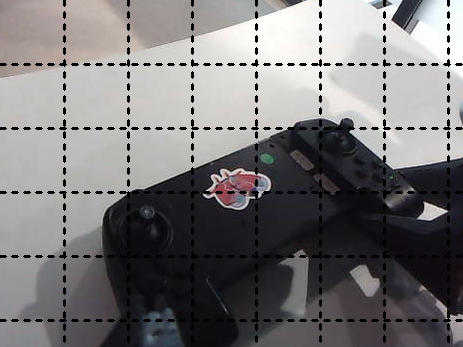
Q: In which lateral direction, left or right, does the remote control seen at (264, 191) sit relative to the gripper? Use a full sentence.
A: In the photo, the remote control seen at (264, 191) is found to the right of the gripper.
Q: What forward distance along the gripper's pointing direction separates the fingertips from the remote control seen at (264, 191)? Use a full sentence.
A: For the fingertips to be even with the remote control seen at (264, 191), the arm must advance 7.7 inches.
